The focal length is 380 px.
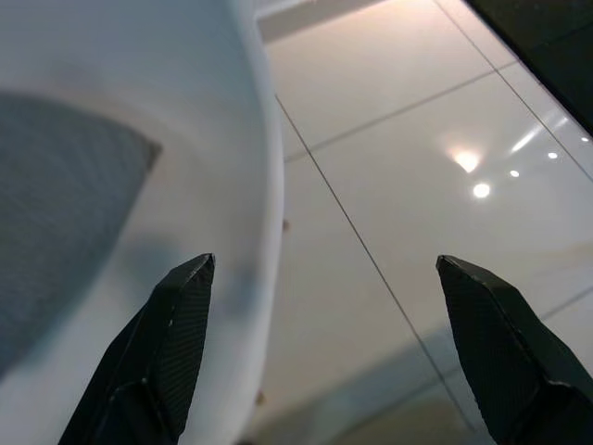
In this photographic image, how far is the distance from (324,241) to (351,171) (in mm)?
187

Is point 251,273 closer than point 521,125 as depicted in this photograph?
Yes

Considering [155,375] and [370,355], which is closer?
[155,375]

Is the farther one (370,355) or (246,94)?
(370,355)

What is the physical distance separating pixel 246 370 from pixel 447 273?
22.2cm

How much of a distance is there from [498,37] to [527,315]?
1.222m

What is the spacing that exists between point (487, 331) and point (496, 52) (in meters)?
1.165

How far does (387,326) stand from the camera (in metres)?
0.804

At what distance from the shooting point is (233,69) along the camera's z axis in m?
0.333

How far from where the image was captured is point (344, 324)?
2.665ft

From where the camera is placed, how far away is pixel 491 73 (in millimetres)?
1003

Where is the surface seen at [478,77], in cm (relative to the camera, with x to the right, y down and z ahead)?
(48.8, -37.7, 100.3)

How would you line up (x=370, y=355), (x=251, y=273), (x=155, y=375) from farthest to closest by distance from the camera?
(x=370, y=355), (x=251, y=273), (x=155, y=375)

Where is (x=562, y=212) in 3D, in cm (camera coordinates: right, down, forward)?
(60.7, -1.1, 85.2)

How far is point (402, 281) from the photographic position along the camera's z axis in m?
0.821

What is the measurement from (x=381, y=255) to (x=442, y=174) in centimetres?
25.2

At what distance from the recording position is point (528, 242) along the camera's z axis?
2.719ft

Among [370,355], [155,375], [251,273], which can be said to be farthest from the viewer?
[370,355]

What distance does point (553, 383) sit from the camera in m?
0.064

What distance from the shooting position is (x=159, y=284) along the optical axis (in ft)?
0.311

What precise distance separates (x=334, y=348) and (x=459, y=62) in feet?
2.678

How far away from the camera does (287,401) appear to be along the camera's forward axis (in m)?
0.804

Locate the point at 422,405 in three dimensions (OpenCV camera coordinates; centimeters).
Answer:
(26.3, 39.5, 78.4)
